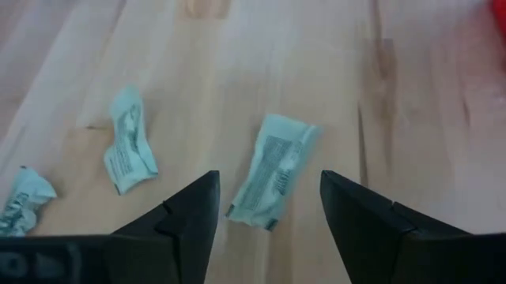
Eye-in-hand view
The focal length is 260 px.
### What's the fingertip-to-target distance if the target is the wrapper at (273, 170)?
My estimate: 21 millimetres.

